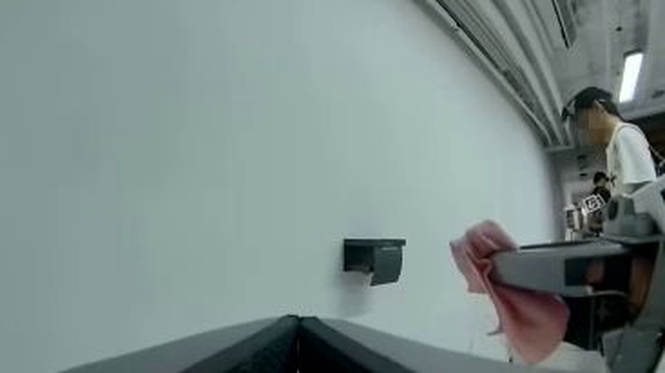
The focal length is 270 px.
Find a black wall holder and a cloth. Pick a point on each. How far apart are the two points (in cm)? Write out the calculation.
Black wall holder: at (375, 259), depth ≈ 73.4 cm
Cloth: at (508, 292), depth ≈ 16.6 cm
Gap in the image plane ≈ 14.4 cm
Depth gap = 73.4 - 16.6 = 56.8 cm
Straight-line distance = √(gap in the image plane² + depth gap²) = √(14.4² + 56.8²) = 58.6 cm
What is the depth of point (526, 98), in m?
2.378
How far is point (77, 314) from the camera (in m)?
0.426
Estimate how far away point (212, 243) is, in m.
0.602
